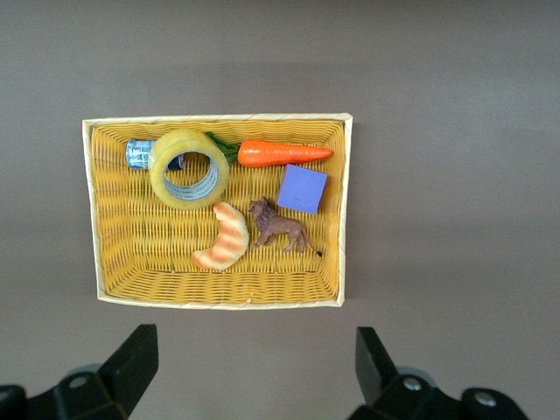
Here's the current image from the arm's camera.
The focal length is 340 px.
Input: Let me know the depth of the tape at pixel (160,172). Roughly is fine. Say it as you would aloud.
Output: Forty-seven centimetres.
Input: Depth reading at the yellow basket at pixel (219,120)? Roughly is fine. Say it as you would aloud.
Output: Forty-nine centimetres.
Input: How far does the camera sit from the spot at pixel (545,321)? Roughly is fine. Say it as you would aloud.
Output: Fifty-nine centimetres.
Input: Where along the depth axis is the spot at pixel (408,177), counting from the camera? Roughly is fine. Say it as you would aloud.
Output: Fifty-six centimetres.
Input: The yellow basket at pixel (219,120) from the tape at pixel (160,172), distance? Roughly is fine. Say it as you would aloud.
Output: Eleven centimetres.
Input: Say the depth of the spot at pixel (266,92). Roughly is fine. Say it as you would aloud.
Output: Fifty-four centimetres.
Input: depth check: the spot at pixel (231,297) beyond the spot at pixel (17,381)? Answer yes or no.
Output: No.
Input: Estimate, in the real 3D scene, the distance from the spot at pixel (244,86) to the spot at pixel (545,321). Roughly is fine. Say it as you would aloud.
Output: Sixty-six centimetres.
